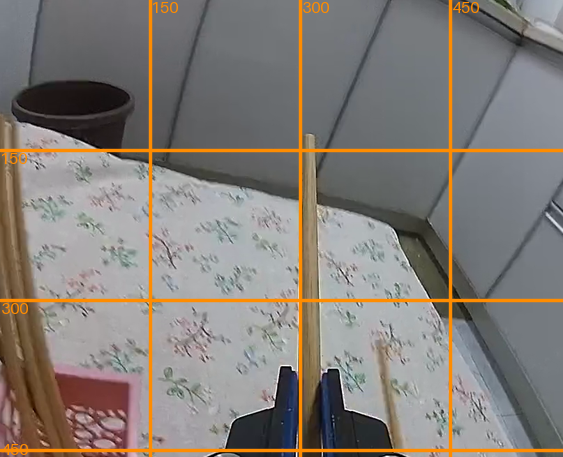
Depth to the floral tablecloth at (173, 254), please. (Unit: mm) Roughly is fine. Measured from the camera, the floral tablecloth at (173, 254) is 436 mm away.
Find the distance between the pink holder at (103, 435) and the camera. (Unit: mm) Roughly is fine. The pink holder at (103, 435) sits 221 mm from the camera.
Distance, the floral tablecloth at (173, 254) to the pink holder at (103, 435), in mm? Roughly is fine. As the crow flies, the floral tablecloth at (173, 254) to the pink holder at (103, 435) is 236 mm.
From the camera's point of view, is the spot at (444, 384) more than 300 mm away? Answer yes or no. Yes
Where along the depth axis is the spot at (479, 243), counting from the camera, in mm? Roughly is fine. The range from the camera to the spot at (479, 243) is 1059 mm.
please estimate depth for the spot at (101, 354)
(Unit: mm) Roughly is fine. The spot at (101, 354) appears at a camera distance of 312 mm.
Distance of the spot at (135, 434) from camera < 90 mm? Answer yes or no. No
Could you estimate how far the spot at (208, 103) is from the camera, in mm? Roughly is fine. Seen from the camera, the spot at (208, 103) lies at a depth of 1016 mm.
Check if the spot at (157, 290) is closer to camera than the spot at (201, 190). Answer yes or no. Yes
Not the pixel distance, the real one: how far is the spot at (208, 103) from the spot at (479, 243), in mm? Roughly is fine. Taking depth into account, the spot at (208, 103) and the spot at (479, 243) are 780 mm apart.
